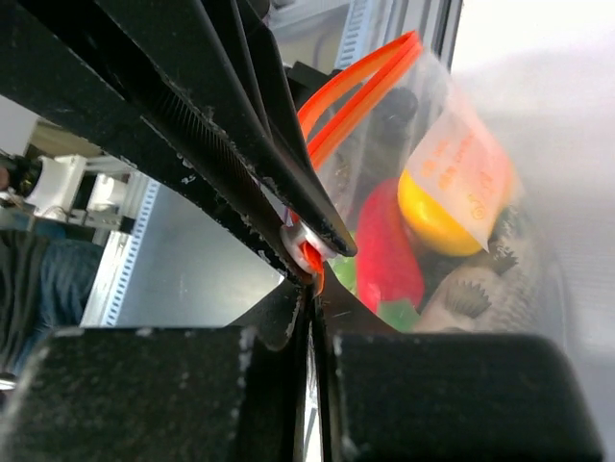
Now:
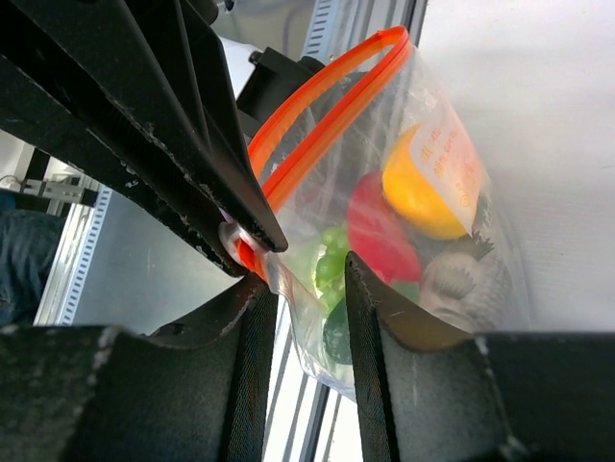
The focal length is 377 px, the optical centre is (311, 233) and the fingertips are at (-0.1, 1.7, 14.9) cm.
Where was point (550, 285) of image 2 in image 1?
[597, 303]
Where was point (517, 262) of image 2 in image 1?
[555, 278]
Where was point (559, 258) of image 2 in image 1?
[609, 274]
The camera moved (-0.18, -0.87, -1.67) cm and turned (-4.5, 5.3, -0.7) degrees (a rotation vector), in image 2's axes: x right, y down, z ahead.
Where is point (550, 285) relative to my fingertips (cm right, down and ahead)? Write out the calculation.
Match in image 1: (597, 303)
Lens distortion: too large to triangulate
Estimated depth ≈ 29.0 cm
Right of the camera ≈ 18.6 cm
Down from the camera ≈ 4.0 cm
From the fingertips = (right, down, depth) - fingertips = (18.6, 4.0, 29.0) - (-0.1, 1.7, 14.9) = (18.7, 2.3, 14.1) cm
If I closed now, would that point be between the fingertips? no
